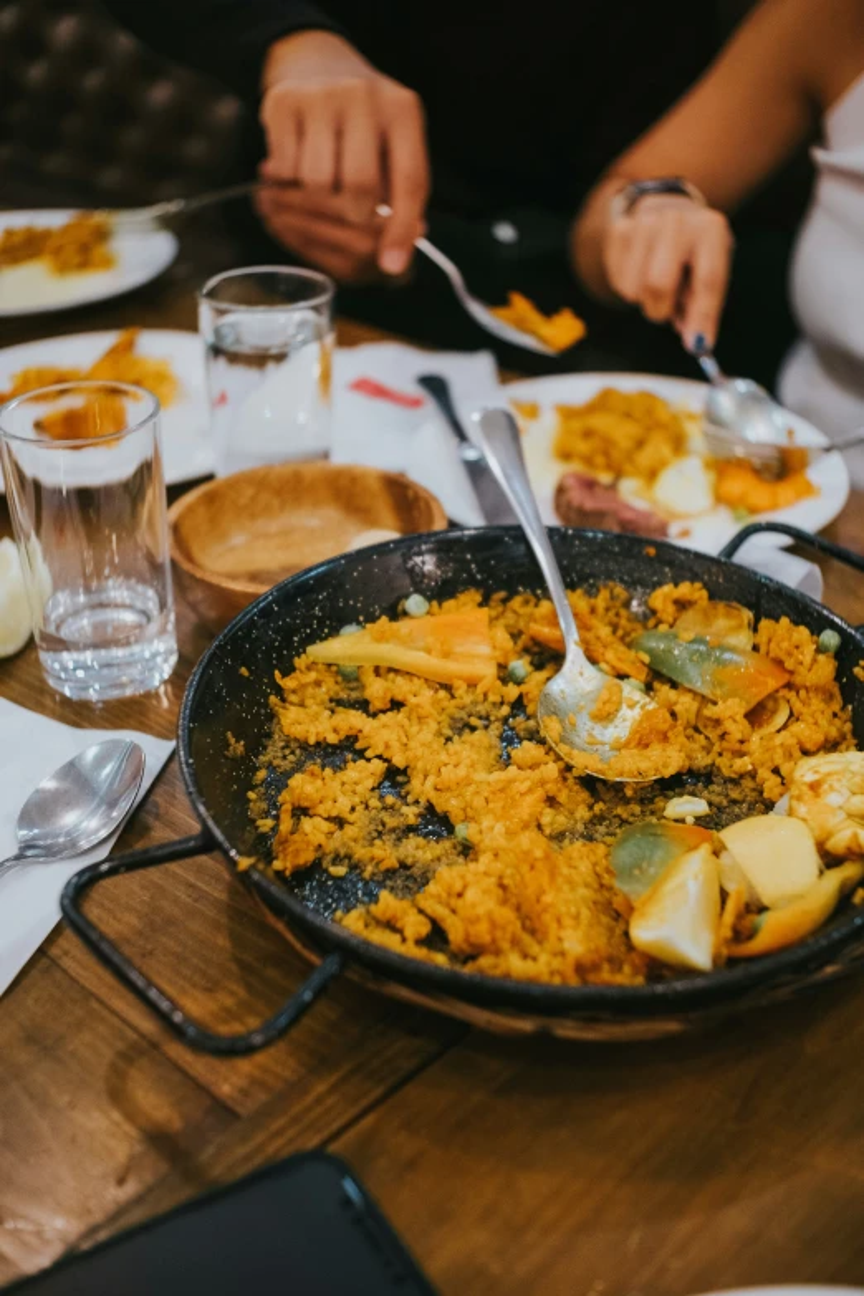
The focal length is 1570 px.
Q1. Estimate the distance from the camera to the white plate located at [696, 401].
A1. 42 inches

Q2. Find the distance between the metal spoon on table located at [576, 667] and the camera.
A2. 30 inches

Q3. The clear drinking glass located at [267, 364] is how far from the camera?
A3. 38 inches

